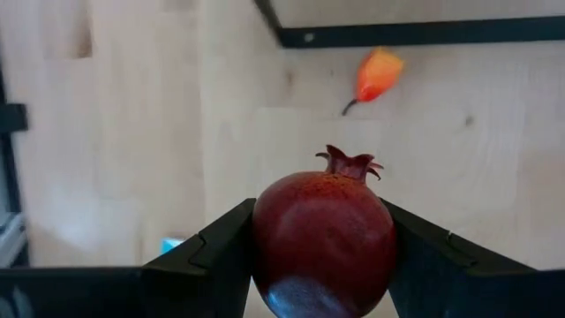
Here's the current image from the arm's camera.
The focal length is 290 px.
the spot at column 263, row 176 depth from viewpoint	22.5 centimeters
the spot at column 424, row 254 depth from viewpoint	6.9 centimeters
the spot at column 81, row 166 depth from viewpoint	25.2 centimeters
